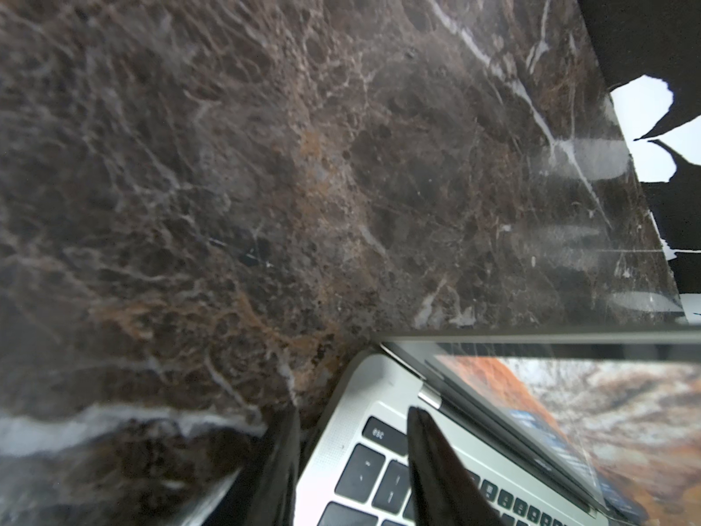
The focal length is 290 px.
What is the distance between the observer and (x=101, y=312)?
7.1 centimetres

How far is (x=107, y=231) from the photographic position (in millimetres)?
71

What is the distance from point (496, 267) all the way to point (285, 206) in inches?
4.92

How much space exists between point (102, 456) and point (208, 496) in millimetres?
30

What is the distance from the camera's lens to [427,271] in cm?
13.3

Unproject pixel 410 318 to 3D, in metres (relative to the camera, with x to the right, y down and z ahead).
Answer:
(0.026, 0.022, 0.128)

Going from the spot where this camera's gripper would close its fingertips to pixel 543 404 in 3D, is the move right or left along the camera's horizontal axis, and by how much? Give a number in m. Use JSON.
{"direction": "right", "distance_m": 0.066}

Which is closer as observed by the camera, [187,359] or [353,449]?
[187,359]

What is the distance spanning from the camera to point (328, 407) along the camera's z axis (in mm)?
104

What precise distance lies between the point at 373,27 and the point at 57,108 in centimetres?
10.1

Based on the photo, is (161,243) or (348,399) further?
(348,399)

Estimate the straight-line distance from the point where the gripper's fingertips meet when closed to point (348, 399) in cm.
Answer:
0.8

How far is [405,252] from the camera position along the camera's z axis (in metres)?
0.125

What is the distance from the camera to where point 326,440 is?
100mm

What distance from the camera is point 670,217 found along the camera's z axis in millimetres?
362

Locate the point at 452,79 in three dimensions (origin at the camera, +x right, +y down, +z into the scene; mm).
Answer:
(48, -81, 137)

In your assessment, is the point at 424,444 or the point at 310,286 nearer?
the point at 424,444

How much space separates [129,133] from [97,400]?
0.201ft

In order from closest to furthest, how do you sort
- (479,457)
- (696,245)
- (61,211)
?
1. (61,211)
2. (479,457)
3. (696,245)

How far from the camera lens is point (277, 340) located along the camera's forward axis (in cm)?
9.6

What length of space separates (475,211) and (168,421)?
0.148m

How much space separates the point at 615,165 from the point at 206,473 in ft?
1.193

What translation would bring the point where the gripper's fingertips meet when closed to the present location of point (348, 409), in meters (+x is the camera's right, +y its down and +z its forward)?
(-0.001, -0.001, 0.007)

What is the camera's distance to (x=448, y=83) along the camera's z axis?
0.445 feet

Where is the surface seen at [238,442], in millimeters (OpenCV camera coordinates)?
(-34, 51, 91)

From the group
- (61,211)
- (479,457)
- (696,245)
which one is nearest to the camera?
(61,211)

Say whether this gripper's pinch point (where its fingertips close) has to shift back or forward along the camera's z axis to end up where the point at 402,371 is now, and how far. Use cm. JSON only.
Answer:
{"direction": "forward", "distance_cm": 1.8}
